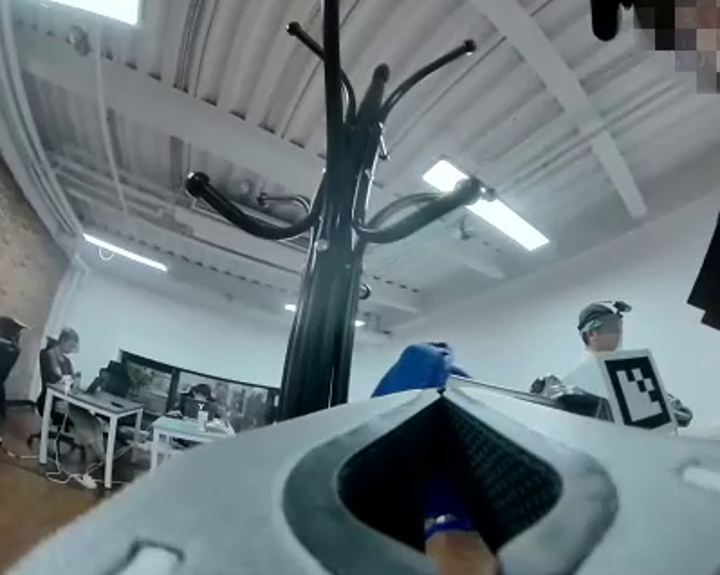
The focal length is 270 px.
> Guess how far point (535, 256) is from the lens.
263 centimeters
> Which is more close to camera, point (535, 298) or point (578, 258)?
Point (578, 258)
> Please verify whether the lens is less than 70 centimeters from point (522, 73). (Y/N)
N
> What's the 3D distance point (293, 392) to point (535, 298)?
305 centimeters
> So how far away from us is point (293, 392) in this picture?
20 centimeters
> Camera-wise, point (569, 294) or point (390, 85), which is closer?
Point (390, 85)
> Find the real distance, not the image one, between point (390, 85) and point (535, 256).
235 centimeters
